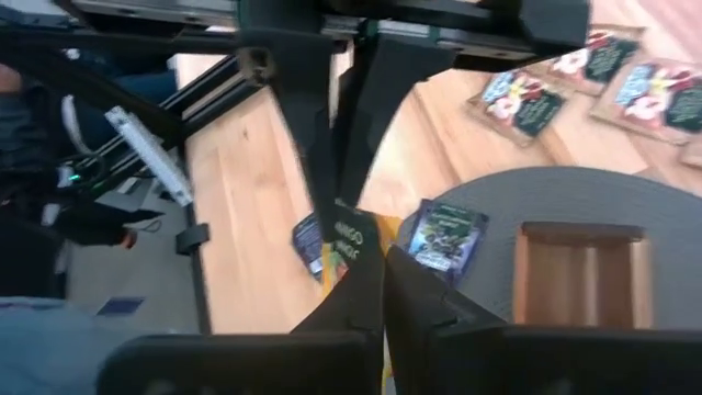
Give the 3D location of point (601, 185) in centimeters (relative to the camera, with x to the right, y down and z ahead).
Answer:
(21.0, -1.1, 29.1)

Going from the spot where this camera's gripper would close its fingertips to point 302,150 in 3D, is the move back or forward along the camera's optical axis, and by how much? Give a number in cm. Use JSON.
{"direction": "forward", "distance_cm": 1.9}

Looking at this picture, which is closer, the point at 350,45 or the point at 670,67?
the point at 350,45

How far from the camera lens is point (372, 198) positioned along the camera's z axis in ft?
1.248

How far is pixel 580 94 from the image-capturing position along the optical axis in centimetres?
31.6

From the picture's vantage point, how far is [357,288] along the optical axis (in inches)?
2.95

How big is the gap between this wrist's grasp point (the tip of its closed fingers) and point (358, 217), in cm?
2.0

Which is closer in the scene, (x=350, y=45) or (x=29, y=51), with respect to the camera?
(x=350, y=45)

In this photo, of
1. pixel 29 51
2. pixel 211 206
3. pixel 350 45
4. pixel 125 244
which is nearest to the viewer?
pixel 350 45

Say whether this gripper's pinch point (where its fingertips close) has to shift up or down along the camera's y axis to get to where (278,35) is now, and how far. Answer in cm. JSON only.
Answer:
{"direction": "up", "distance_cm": 6.8}

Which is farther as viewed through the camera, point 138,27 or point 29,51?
point 29,51

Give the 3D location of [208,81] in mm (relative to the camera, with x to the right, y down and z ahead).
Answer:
(-205, -174, 523)

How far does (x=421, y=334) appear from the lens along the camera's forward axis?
65 millimetres

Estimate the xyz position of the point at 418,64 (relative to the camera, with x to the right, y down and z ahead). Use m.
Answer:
(0.025, -0.047, 0.124)

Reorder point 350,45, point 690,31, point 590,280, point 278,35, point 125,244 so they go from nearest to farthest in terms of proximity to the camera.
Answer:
point 278,35
point 350,45
point 590,280
point 690,31
point 125,244

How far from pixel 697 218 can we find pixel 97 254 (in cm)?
227.7

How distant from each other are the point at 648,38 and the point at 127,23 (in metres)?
0.391

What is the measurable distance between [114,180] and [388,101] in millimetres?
602

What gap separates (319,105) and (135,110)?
17.56 inches

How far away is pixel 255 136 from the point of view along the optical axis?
48.1cm

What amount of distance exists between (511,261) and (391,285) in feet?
0.850

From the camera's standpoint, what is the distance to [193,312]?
17.56 inches

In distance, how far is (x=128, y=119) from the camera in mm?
461

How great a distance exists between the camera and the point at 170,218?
1687 millimetres

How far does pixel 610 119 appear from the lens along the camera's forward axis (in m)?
0.300

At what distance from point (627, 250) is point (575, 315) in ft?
0.213

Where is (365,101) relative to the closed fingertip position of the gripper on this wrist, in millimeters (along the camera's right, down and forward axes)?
(-4, -53, 17)
